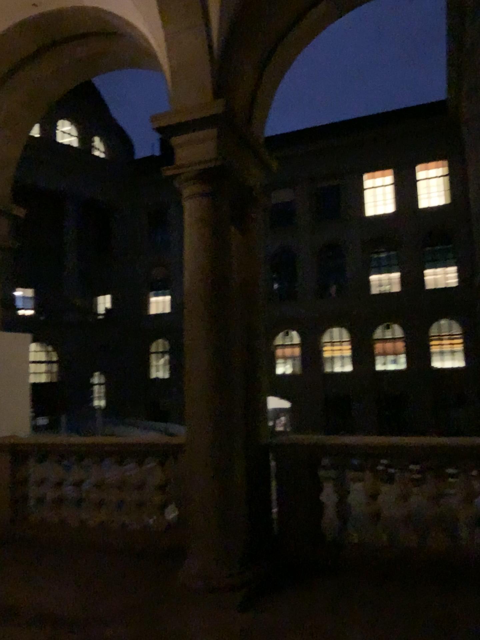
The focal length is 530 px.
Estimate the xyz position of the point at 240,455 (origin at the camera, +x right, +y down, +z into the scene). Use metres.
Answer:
(0.01, 1.11, 4.18)

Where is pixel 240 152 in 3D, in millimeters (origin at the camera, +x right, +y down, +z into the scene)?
(8, -1319, 4395)

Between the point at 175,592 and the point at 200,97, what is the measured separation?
359 centimetres

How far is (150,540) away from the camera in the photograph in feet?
16.3

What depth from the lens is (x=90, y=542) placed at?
16.4 ft

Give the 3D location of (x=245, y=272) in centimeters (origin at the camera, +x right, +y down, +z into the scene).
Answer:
(5, -34, 450)

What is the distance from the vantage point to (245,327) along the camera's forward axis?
14.6 ft

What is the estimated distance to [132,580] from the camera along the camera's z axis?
405 cm

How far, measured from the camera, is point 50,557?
182 inches

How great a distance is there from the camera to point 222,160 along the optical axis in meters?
4.09

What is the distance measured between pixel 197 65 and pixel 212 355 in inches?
85.7

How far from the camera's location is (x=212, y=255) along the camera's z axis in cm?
398

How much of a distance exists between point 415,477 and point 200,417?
1686 mm

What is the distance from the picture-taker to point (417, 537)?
396 centimetres

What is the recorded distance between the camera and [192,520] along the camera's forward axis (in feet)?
13.1
